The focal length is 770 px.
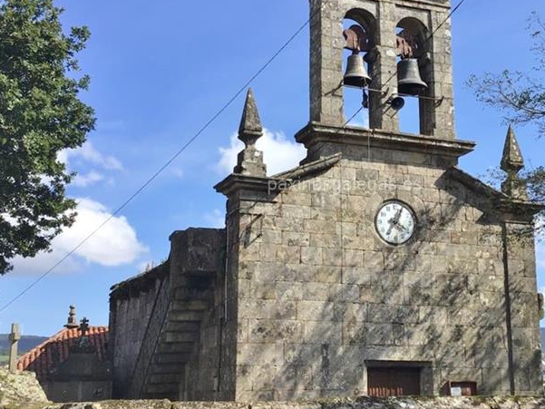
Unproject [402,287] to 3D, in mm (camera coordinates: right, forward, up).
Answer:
(2502, 14797, -1609)

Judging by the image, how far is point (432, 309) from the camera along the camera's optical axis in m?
14.9

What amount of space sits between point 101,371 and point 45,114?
659cm

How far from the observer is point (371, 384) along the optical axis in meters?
14.4

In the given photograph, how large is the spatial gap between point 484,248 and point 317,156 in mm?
3957

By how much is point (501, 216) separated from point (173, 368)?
7600 mm

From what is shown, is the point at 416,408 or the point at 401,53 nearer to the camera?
the point at 416,408

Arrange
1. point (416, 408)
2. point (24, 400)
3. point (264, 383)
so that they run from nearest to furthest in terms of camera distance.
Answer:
point (416, 408)
point (24, 400)
point (264, 383)

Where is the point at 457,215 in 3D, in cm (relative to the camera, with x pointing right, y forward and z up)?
(380, 1562, -23)

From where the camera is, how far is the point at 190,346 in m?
16.0

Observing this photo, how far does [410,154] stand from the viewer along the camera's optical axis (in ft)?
50.9

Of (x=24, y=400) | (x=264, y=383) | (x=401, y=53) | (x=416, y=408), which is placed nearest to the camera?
(x=416, y=408)

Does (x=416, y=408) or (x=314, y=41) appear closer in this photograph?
(x=416, y=408)

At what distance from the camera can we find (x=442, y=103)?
1589 cm

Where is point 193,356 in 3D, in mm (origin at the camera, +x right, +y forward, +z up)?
(-1585, 16050, -3097)

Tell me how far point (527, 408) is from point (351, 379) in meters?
4.91

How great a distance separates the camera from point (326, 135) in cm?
1491

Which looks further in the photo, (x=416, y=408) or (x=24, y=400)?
(x=24, y=400)

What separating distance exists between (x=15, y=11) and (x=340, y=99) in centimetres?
1039

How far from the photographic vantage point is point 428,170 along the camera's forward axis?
1558 cm

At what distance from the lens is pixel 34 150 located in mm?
19729

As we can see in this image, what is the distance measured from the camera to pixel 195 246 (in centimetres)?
1503

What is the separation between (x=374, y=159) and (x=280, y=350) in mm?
4217
